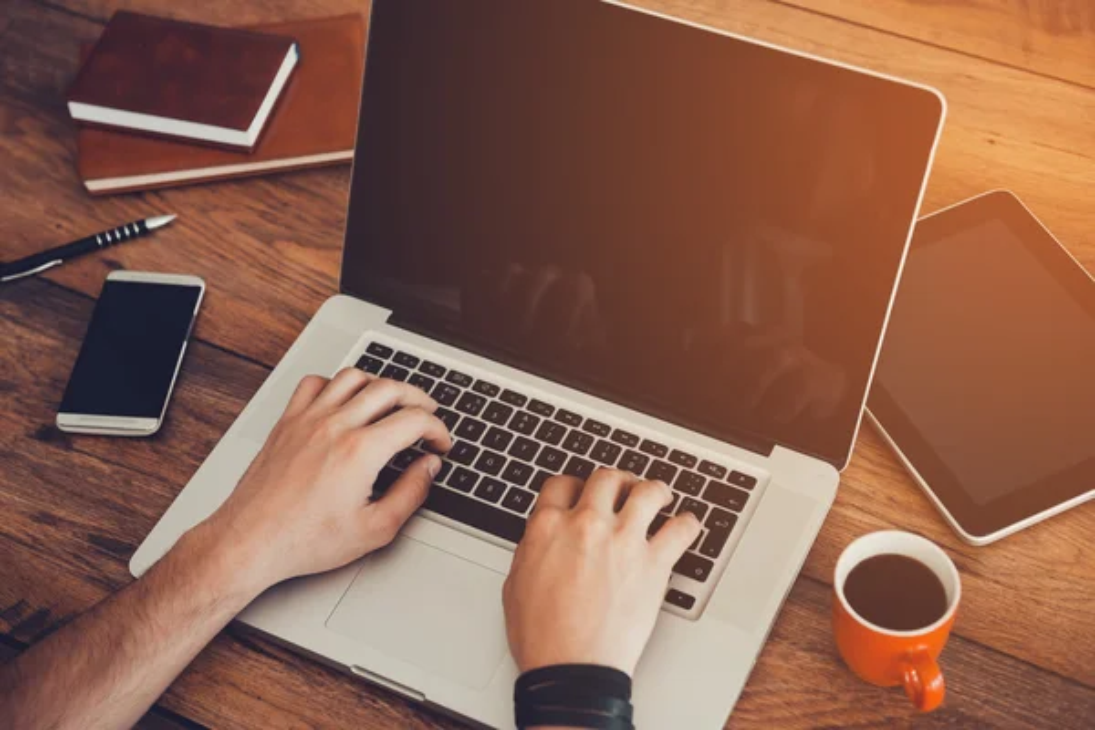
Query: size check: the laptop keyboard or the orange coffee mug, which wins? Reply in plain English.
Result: In real life, the laptop keyboard.
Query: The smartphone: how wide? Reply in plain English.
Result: Approximately 6.2 centimetres.
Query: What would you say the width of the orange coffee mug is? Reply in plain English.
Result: Just about 6.6 centimetres.
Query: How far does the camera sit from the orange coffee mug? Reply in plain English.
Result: That's 98.9 centimetres.
